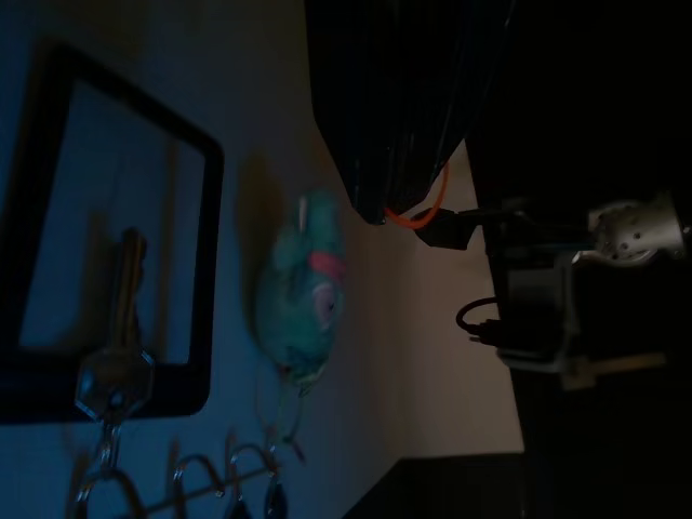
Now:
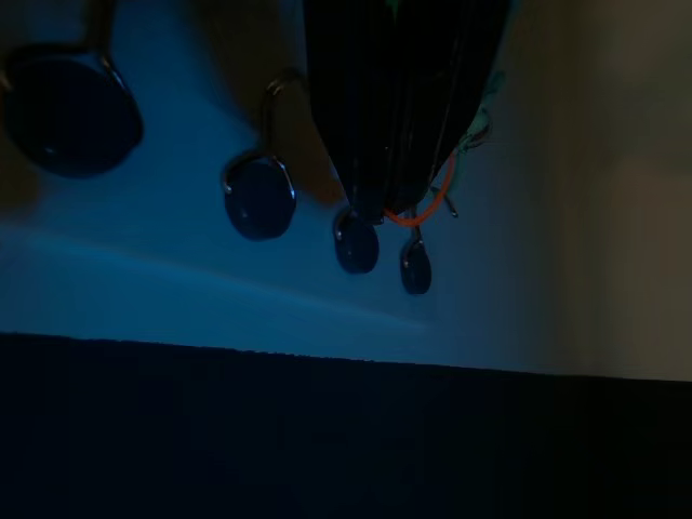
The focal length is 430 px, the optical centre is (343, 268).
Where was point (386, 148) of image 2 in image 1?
on the gripper
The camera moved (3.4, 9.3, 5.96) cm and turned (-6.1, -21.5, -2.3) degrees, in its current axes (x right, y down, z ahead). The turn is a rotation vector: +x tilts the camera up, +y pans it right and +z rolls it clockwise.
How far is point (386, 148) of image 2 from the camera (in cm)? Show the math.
Same point in image 1: it moves with the camera, so can't triangulate
Depth ≈ 7.7 cm
